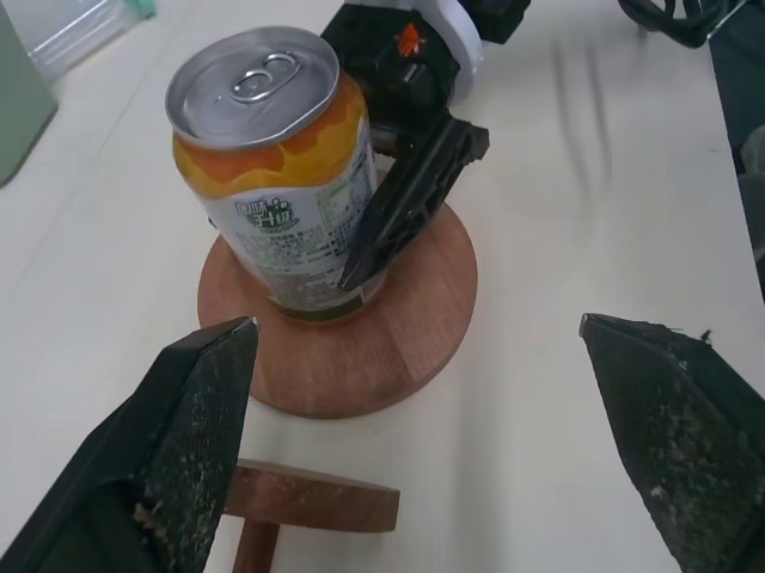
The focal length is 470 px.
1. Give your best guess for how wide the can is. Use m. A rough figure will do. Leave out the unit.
0.06
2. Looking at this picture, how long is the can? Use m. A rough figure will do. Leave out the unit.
0.12
